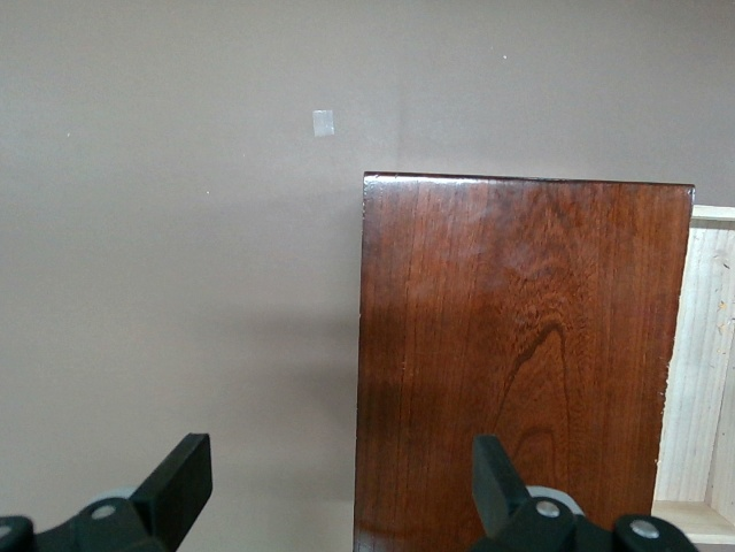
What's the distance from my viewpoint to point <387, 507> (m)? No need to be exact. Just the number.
0.38

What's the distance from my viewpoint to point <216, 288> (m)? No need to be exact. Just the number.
0.57

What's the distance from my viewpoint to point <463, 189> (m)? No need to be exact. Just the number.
0.34

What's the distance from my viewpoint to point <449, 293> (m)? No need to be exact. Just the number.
0.35

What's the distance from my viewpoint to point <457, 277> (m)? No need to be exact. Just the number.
0.35

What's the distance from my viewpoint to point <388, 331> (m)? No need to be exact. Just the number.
0.36

